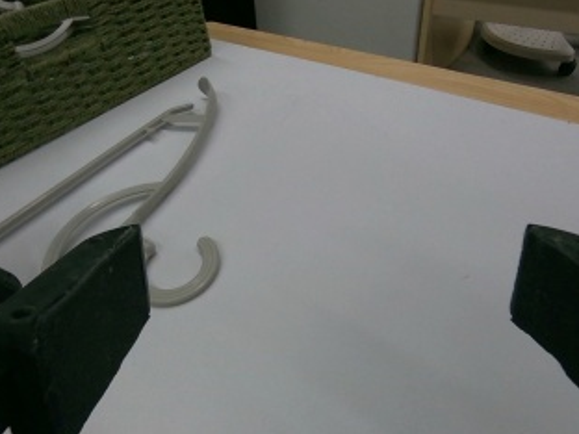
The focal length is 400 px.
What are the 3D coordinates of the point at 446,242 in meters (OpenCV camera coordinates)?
(0.110, 0.018, 0.282)

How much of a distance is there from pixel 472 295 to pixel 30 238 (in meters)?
0.331

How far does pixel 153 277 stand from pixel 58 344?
229 mm

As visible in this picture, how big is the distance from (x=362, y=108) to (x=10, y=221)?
0.340 metres

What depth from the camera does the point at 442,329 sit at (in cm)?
23.6

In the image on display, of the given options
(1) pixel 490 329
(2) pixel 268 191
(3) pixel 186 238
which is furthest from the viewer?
(2) pixel 268 191

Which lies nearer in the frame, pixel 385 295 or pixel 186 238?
pixel 385 295

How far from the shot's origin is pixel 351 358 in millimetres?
228

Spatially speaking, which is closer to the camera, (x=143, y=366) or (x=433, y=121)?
(x=143, y=366)

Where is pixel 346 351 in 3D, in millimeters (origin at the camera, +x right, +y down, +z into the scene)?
(32, 77, 231)

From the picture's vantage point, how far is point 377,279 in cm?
26.5

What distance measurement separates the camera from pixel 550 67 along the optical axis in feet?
5.302

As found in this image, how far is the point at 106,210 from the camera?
1.111ft

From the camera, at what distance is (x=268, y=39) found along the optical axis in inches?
23.97

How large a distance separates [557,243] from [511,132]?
334mm

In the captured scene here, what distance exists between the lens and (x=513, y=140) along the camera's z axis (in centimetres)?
35.8

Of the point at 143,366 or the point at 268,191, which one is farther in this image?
the point at 268,191

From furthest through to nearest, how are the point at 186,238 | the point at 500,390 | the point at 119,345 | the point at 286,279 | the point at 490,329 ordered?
the point at 186,238 → the point at 286,279 → the point at 490,329 → the point at 500,390 → the point at 119,345

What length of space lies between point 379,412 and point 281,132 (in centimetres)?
27.3

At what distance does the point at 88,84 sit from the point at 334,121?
0.270 metres

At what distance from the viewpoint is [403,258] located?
275 mm

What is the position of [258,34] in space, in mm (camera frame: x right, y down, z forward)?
(-48, -285, 626)

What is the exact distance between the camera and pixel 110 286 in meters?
0.077
